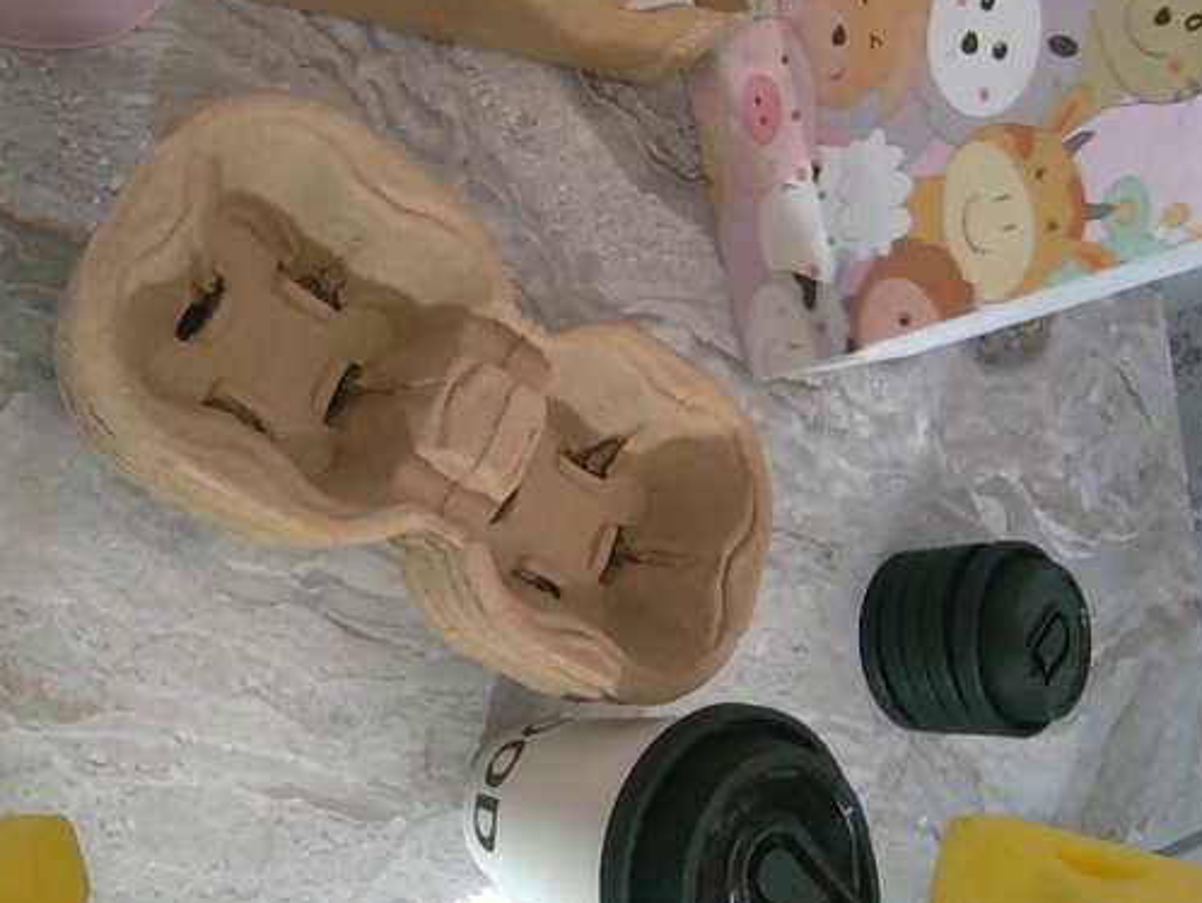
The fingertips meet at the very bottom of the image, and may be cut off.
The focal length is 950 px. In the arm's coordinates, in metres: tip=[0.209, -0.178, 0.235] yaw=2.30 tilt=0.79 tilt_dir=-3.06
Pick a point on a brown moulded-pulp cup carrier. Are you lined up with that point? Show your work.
Brown moulded-pulp cup carrier: at (411, 452)
Where the gripper would land, going straight down: (121, 732)
Gap right in the image ≈ 0.057 m
Gap up in the image ≈ 0.076 m
Image right, in the arm's axes = (cos(yaw), sin(yaw)) = (cos(2.30), sin(2.30)) = (-0.666, 0.746)
Image up, in the arm's axes = (-sin(yaw), cos(yaw)) = (-0.746, -0.666)
Move = gap right × image right + gap up × image up = 0.057 × (-0.666, 0.746) + 0.076 × (-0.746, -0.666) = (-0.095, -0.008) m
Target = tip + move = (0.209, -0.178) + (-0.095, -0.008) = (0.114, -0.186) m
Distance to move = √((-0.095)² + (-0.008)²) = 0.095 m
Lined up (within 0.02 m)? 0.095 ≥ 0.02, so no
